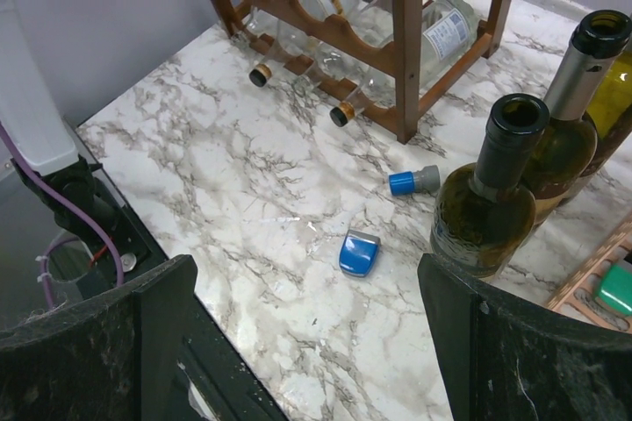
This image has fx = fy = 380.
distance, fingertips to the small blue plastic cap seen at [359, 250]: 32.6 centimeters
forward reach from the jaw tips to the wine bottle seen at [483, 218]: 8.8 centimeters
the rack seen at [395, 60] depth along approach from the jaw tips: 32.5 centimeters
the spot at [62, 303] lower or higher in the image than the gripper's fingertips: Lower
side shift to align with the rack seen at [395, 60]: 8.9 centimeters to the right
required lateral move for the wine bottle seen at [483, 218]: Right
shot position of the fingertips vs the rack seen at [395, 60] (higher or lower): Lower
